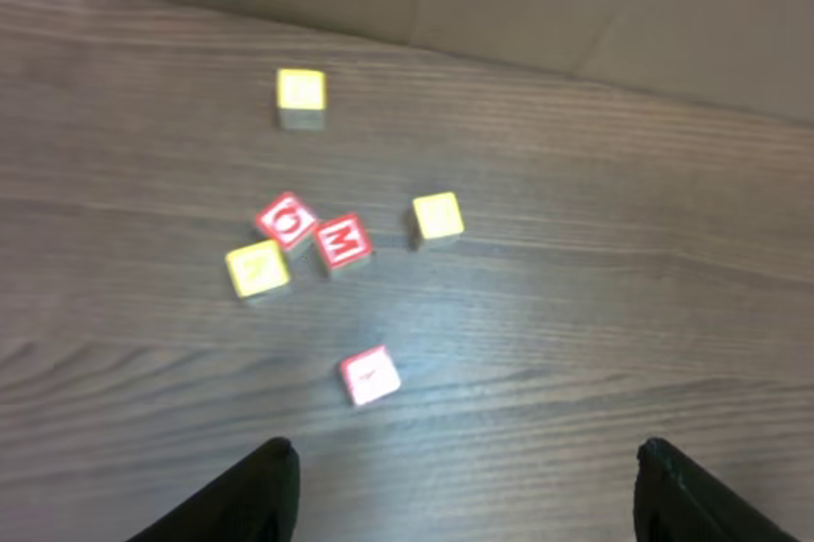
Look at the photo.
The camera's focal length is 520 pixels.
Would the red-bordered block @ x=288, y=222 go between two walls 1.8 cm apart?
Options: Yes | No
No
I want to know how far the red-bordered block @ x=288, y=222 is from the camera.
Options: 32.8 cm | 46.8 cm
32.8 cm
